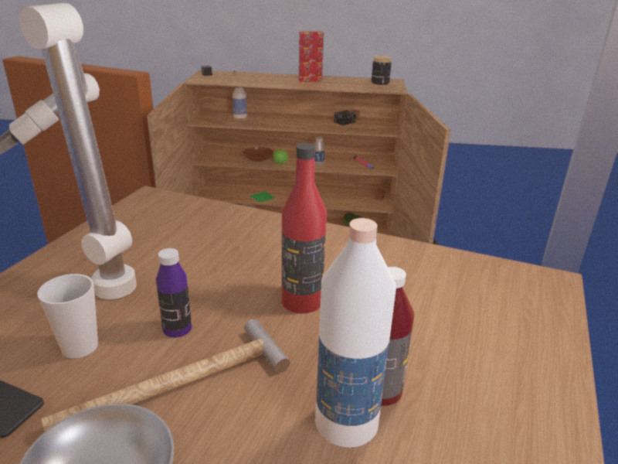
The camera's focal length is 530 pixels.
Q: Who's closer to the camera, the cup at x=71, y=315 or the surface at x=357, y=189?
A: cup at x=71, y=315
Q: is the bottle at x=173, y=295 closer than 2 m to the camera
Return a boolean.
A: True
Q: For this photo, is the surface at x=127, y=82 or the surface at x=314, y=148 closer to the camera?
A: surface at x=314, y=148
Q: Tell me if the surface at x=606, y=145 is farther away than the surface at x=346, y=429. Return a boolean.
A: True
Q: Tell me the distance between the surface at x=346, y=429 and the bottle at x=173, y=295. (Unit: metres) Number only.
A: 0.34
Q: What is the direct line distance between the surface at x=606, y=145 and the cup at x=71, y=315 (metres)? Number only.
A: 2.13
